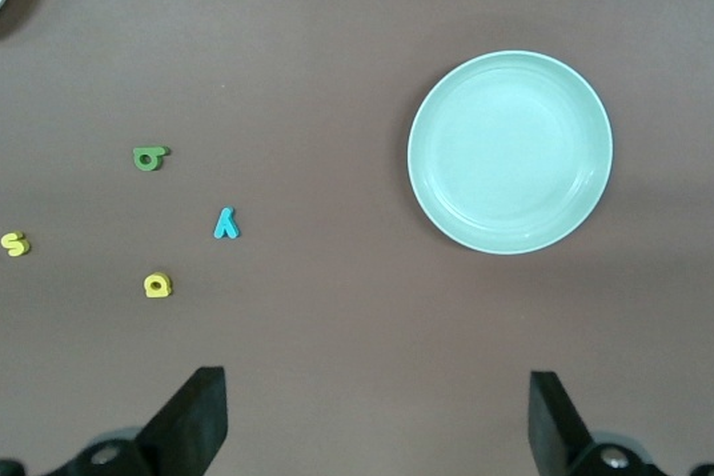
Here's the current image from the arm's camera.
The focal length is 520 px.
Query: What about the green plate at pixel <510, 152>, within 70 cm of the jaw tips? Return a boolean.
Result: True
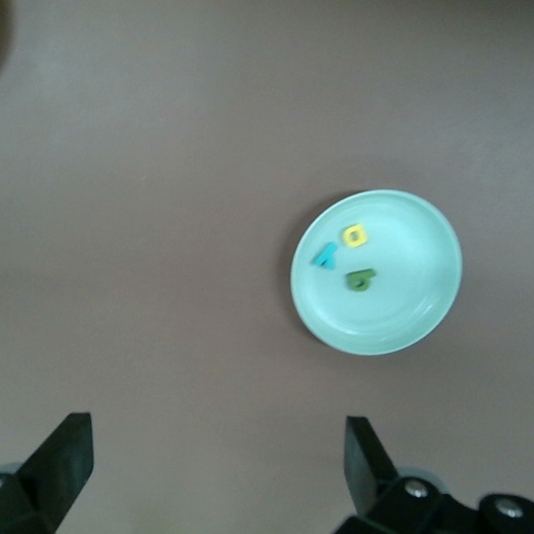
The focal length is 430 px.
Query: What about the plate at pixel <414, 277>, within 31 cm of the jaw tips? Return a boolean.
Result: False
